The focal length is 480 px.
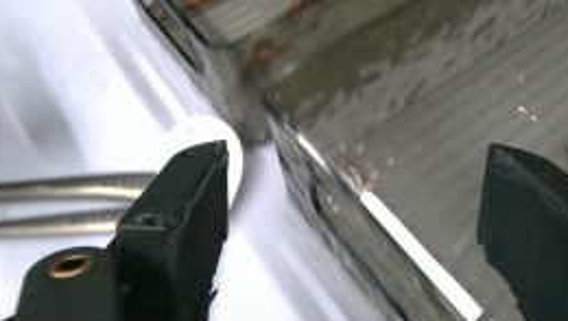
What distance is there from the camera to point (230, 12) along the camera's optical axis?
12.79 inches

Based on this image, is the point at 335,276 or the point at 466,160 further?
the point at 466,160

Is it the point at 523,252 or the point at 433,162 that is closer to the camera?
the point at 523,252

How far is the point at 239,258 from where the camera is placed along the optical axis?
22.8cm

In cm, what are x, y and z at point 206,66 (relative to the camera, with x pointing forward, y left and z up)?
(22.6, 3.7, 4.5)

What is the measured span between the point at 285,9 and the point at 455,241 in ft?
0.623

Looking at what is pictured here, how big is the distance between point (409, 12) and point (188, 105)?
0.141 meters

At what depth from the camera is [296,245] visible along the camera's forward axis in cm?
22.7

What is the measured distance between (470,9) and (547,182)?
17.8 centimetres

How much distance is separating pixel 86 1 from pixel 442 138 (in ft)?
0.899

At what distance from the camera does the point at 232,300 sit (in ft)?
0.716

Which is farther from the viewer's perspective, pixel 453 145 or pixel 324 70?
pixel 453 145

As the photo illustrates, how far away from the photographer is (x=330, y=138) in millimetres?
238

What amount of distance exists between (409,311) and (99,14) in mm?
295

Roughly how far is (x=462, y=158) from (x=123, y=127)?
0.626 feet

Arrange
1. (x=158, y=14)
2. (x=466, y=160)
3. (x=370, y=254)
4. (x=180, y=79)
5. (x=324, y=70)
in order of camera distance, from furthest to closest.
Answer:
(x=180, y=79) → (x=158, y=14) → (x=466, y=160) → (x=324, y=70) → (x=370, y=254)

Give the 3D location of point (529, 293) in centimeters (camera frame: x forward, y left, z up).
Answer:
(8.1, -4.3, -2.3)

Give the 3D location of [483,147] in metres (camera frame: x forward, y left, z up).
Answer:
(0.241, -0.104, 0.007)

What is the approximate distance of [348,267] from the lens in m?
0.209

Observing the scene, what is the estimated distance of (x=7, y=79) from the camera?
0.318 meters

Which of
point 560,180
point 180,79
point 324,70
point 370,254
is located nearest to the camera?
point 560,180

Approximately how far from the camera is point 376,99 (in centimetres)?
23.8

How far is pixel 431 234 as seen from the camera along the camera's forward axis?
0.221 m
